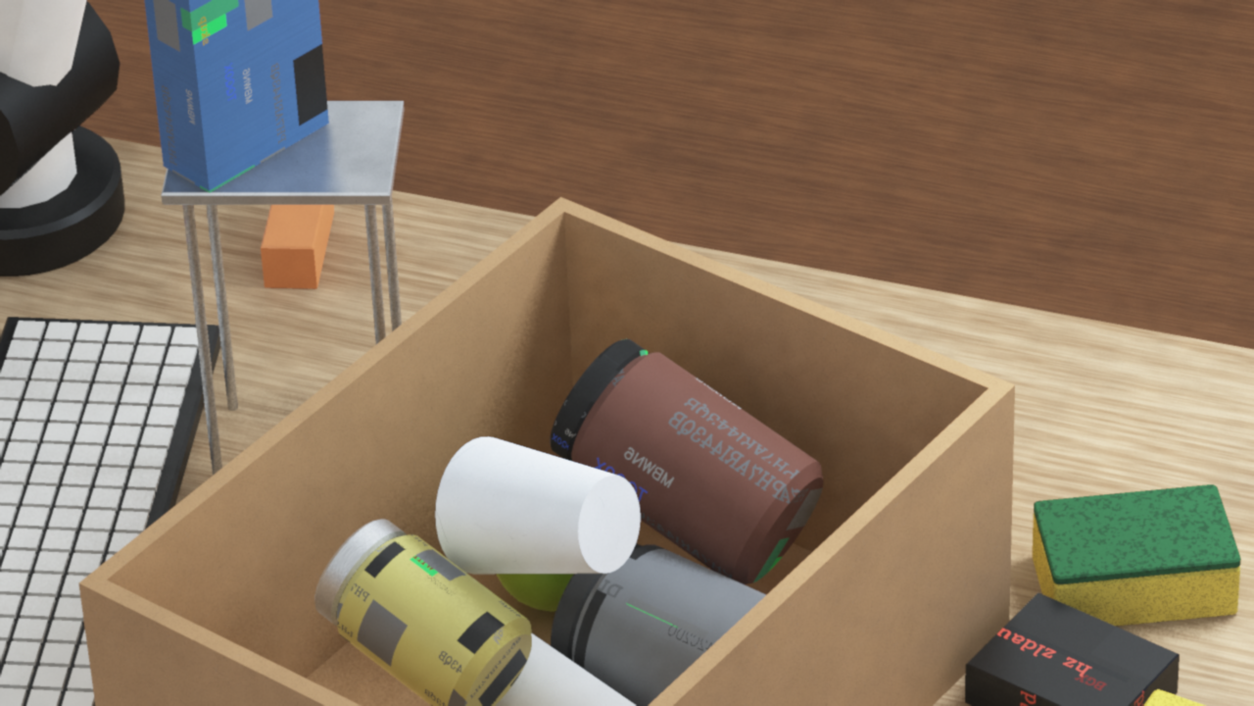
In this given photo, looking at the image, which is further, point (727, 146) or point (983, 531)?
point (727, 146)

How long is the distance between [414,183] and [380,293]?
154.3 cm

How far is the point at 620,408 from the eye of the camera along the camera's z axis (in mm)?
2469

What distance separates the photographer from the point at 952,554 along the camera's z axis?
2.45 metres

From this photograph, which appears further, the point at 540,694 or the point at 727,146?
the point at 727,146

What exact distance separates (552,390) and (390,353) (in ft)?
0.57

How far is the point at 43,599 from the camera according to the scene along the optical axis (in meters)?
2.56

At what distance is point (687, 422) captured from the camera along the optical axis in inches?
97.00

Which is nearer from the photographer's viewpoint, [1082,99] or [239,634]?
[239,634]

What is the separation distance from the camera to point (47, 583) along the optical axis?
2.57 meters

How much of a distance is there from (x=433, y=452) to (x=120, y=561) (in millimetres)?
257

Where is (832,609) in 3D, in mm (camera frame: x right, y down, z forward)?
(104, 130, 2354)

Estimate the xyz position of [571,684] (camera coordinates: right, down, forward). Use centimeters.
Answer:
(-2.9, 17.2, 240.4)

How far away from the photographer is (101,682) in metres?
2.37

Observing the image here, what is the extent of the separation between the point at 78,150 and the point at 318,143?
354 millimetres

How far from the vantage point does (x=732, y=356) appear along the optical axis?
8.363 ft

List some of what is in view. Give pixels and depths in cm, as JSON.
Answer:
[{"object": "keyboard", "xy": [82, 477], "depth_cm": 264.5}, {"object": "jar", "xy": [423, 618], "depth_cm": 235.6}]

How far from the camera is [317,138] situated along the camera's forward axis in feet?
8.41
